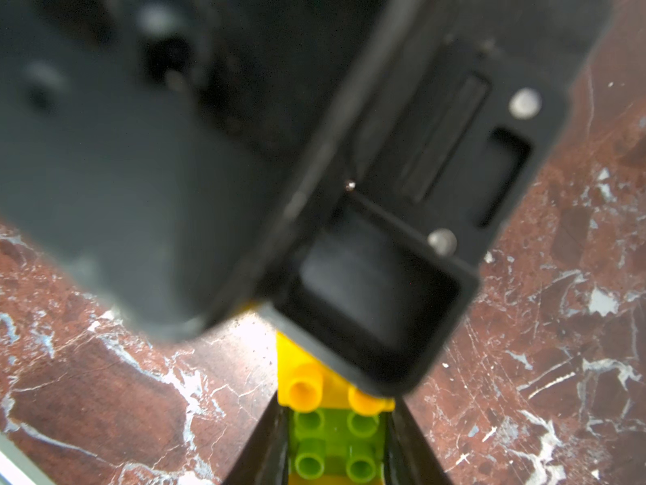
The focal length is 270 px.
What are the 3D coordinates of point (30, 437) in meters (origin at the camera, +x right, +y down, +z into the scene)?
(-0.171, 0.106, 0.167)

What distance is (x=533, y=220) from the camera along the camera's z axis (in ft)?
0.479

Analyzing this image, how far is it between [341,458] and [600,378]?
0.630ft

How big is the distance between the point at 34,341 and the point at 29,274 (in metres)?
0.036

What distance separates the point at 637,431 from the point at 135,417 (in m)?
0.323

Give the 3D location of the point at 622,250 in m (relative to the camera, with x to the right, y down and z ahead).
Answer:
(0.174, 0.004, 0.149)

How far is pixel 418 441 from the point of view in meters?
0.069

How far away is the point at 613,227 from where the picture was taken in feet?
0.482

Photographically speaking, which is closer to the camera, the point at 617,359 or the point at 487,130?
the point at 487,130

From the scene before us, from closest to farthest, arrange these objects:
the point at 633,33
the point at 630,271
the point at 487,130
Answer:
the point at 487,130 < the point at 633,33 < the point at 630,271

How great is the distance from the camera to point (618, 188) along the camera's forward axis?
14.3 cm

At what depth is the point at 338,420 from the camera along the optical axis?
80 millimetres

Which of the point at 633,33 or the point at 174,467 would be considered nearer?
the point at 633,33

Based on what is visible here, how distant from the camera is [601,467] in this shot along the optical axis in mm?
177

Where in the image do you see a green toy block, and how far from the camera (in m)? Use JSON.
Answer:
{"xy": [333, 441], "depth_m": 0.081}

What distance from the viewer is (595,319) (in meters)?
0.157

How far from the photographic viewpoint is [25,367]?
159 mm

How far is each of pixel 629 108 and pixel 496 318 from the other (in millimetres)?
124
